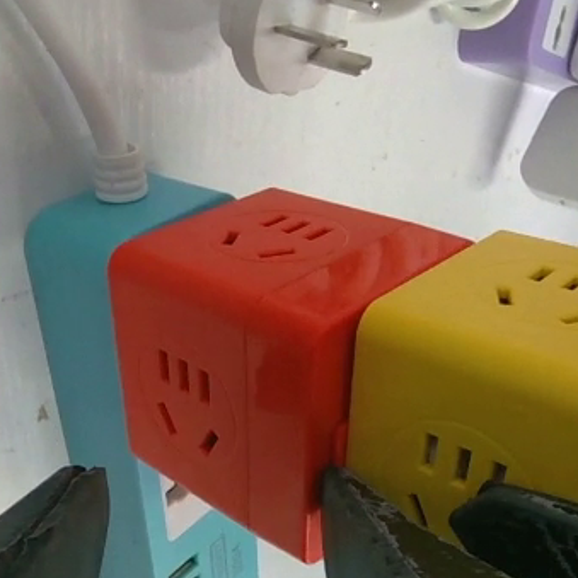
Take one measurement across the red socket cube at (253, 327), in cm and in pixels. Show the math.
Actual span ≈ 7.3 cm
Opposite edges: (179, 483), (315, 200)
Apparent span = √((315 − 179)² + (483 − 200)²) = 314 px
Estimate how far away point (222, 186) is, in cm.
22.6
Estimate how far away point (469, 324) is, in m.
0.126
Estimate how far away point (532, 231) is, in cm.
44.4
